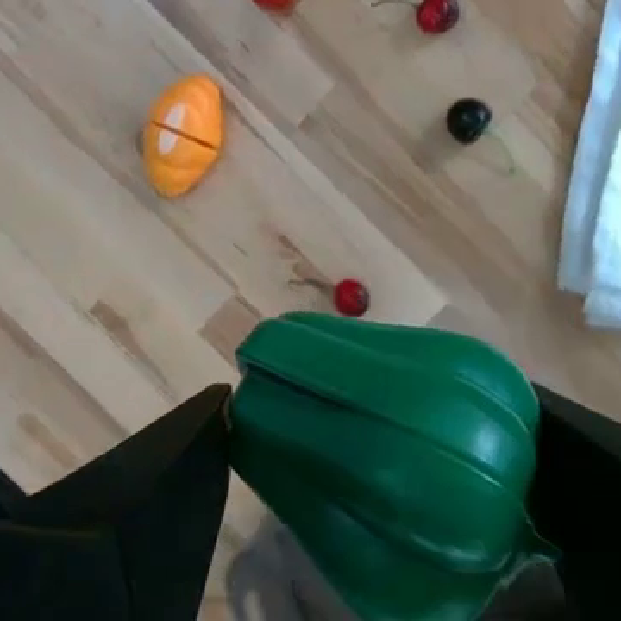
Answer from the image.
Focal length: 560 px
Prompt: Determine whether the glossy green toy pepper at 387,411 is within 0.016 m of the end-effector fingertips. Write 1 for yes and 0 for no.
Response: 0

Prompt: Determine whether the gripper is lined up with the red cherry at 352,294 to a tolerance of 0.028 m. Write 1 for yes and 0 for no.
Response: 0

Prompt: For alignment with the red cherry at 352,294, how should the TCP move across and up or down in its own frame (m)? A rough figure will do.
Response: 0.01 right, 0.05 down

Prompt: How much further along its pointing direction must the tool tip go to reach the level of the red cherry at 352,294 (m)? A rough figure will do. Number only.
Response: 0.23

